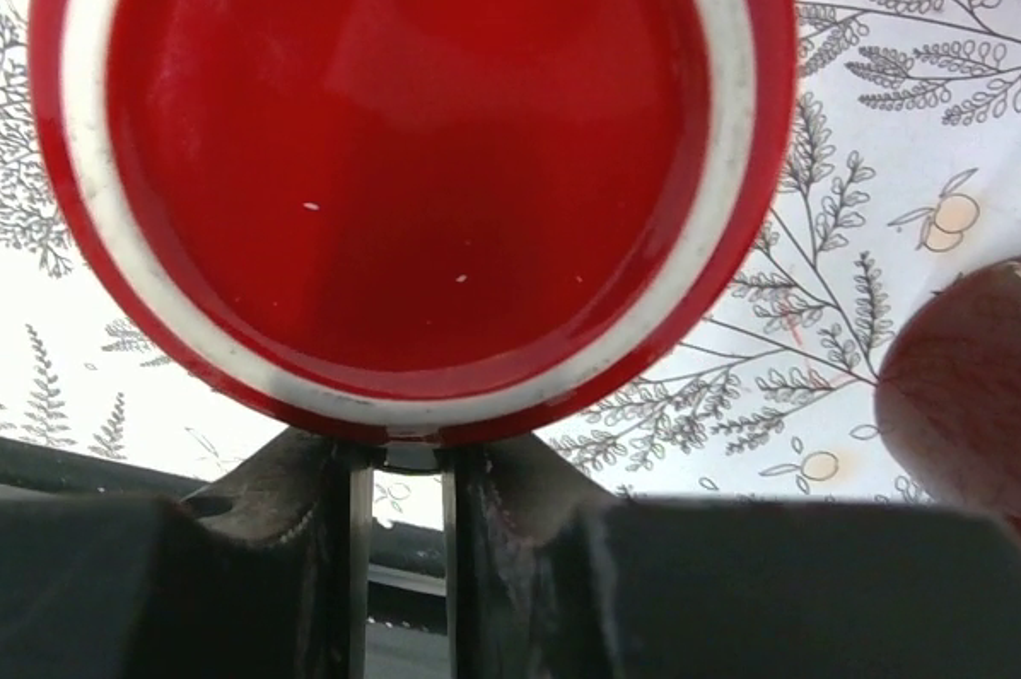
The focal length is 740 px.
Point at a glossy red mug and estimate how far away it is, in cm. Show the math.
Pixel: (414, 74)
Edge pixels: (45, 152), (782, 152)
Size in pixels = 782 - 45 = 737 px
Real size ≈ 7.8 cm
Distance from the camera = focal length × real size / size in pixels = 740 × 7.8 / 737 = 7.8 cm
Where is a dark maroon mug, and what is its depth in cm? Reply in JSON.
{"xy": [1001, 398], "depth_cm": 14.9}
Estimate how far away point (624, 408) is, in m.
0.184
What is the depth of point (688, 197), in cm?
7.8
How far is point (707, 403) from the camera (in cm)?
18.2
